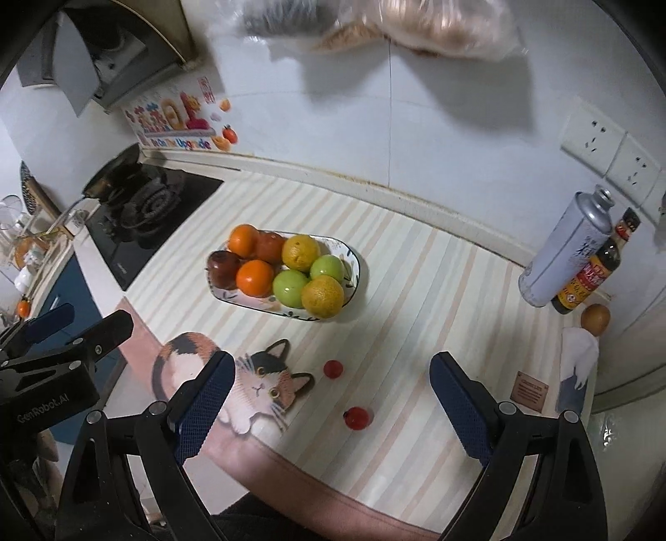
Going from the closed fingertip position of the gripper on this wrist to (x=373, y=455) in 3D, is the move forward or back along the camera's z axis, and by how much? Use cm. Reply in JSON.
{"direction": "forward", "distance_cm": 15.9}

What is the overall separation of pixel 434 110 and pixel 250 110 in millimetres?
404

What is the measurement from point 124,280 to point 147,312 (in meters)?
0.161

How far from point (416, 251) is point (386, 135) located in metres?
0.215

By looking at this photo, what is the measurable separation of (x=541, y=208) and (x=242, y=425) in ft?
1.916

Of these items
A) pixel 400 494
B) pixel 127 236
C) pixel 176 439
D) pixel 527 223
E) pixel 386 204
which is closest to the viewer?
pixel 176 439

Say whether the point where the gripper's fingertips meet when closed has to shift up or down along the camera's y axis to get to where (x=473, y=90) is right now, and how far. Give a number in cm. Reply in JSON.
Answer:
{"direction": "up", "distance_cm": 29.8}

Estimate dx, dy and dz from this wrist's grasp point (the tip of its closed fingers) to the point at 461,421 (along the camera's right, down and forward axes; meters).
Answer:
(0.049, 0.017, -0.049)

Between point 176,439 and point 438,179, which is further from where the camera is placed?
point 438,179

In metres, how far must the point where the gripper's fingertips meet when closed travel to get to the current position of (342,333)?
0.261

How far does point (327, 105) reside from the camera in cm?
38.4

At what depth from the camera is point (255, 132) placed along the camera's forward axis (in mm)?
527

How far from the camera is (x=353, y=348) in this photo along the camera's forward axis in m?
0.373

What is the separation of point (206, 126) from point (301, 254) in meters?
0.552

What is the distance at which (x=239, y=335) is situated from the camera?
1.321 feet

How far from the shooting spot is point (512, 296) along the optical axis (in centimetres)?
38.0

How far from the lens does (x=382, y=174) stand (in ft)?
1.520

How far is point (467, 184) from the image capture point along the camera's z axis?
372mm

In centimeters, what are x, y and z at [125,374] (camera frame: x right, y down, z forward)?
(-129.9, 57.5, 116.7)

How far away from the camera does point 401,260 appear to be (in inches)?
17.46

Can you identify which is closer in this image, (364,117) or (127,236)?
(364,117)

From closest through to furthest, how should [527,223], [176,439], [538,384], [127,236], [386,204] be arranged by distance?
[176,439] → [538,384] → [527,223] → [386,204] → [127,236]

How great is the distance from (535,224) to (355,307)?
35.3 centimetres

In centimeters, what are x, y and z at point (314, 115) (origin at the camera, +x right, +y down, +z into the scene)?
(-3.2, -32.0, 41.5)

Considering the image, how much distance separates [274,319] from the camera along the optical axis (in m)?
0.411

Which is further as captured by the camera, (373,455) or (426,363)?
(426,363)

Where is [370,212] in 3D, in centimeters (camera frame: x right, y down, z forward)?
(8.0, -14.5, 51.1)
